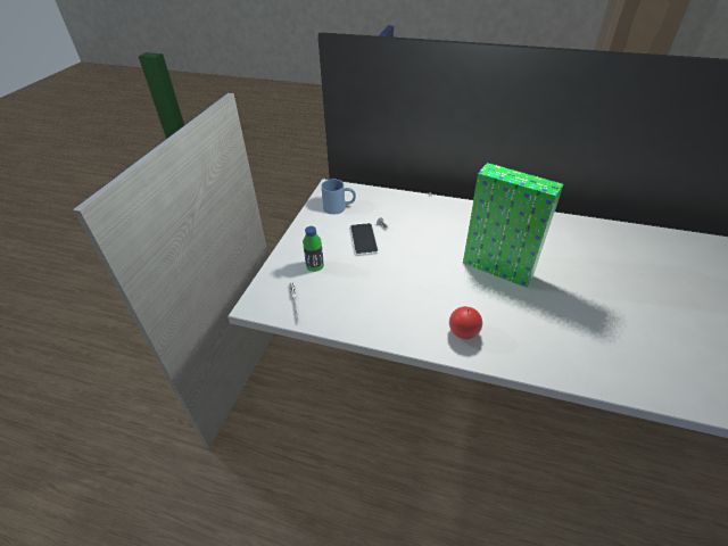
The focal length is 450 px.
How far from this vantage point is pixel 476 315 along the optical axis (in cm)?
102.2

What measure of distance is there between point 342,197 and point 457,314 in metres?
0.586

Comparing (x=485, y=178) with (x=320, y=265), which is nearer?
(x=485, y=178)

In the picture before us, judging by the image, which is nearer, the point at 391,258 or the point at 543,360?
the point at 543,360

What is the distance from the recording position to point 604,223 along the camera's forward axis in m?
1.379

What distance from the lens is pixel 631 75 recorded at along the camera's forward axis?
1.201 m

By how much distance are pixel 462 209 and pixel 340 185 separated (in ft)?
1.315

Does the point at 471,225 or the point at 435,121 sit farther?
the point at 435,121

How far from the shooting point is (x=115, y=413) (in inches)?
74.47

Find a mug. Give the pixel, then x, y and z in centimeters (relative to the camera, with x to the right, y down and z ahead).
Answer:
(334,198), at (-9.1, -23.3, 139.9)

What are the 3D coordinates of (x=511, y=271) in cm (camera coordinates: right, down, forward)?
(38.8, -0.4, 117.6)

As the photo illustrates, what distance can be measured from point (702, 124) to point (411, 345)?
40.13 inches

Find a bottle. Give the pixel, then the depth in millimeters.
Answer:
(313, 249), 1189 millimeters

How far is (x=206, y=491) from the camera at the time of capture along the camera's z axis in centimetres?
164.9

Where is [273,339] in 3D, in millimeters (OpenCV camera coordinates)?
(-439, 323, 2168)

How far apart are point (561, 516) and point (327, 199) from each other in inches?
53.60

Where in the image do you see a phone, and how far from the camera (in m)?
(364, 239), 1.331 m

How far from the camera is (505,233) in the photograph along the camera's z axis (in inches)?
44.02

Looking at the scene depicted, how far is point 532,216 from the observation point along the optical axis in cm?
104.7

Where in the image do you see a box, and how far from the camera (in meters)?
[510, 223], 1.093 meters

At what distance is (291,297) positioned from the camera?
3.810ft
